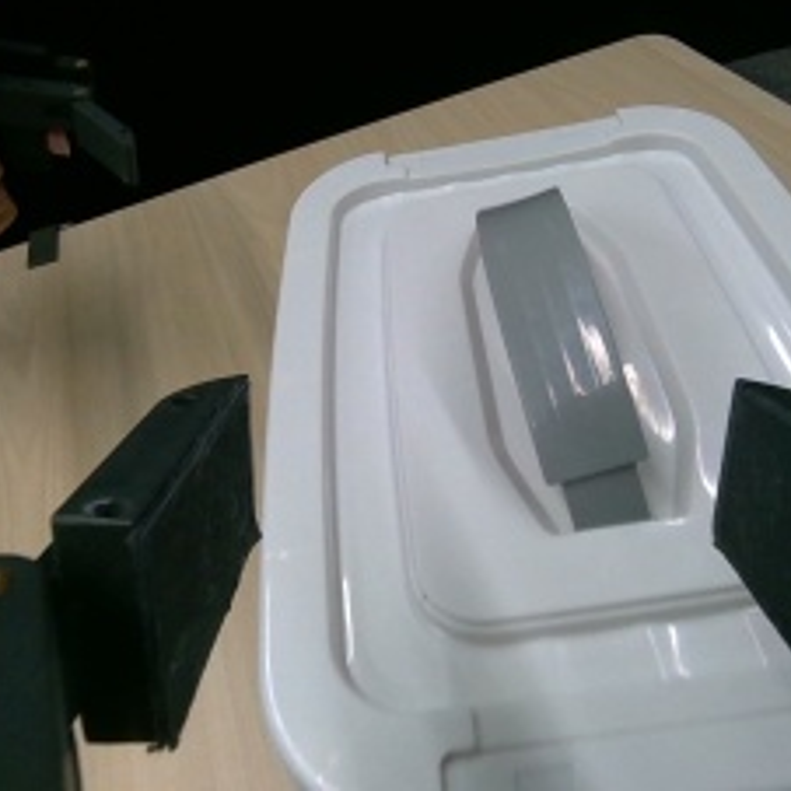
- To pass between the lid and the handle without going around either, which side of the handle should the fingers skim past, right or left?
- Left
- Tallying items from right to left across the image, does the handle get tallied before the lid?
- Yes
